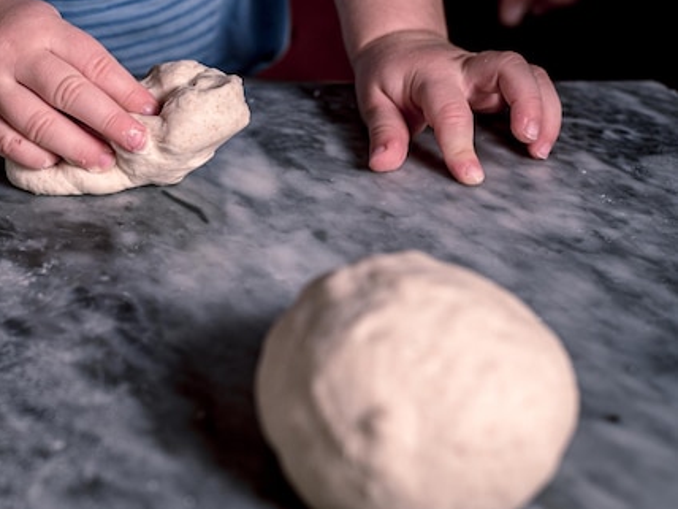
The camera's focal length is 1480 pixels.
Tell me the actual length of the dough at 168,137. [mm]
About 100 mm.
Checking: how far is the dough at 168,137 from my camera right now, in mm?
About 635 mm.
